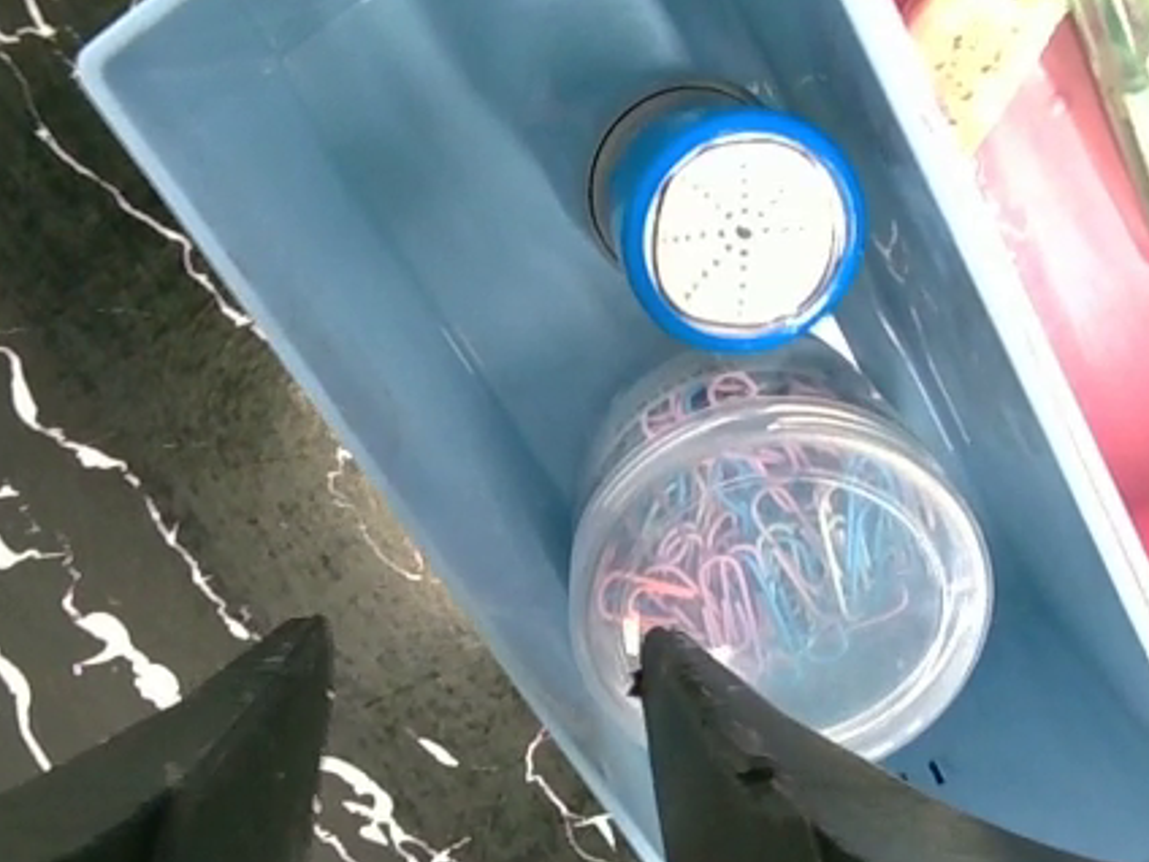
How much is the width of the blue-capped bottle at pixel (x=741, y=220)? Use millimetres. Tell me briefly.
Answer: Approximately 28 mm.
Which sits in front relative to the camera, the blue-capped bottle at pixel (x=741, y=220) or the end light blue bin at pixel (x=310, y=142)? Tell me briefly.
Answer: I'd say the blue-capped bottle.
